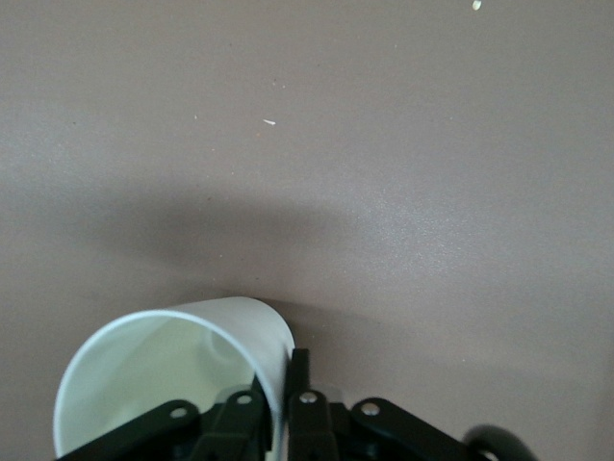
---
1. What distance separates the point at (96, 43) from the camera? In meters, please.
0.196
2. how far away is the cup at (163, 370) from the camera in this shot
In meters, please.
0.172
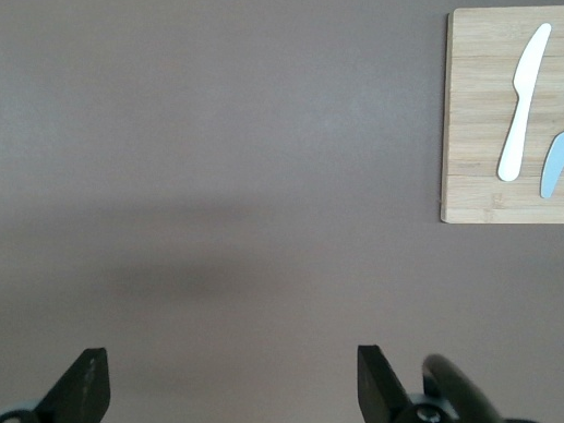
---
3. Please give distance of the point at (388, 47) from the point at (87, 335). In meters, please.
0.505
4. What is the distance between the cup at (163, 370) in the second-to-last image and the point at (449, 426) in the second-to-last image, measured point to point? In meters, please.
0.150
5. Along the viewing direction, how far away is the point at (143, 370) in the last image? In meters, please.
0.531
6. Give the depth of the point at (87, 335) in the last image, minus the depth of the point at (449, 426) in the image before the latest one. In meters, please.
0.330
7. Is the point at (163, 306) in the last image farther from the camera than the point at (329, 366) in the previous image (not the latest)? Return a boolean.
true
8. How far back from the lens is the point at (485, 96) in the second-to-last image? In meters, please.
0.195
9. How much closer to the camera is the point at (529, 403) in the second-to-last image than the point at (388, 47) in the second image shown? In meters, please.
0.284
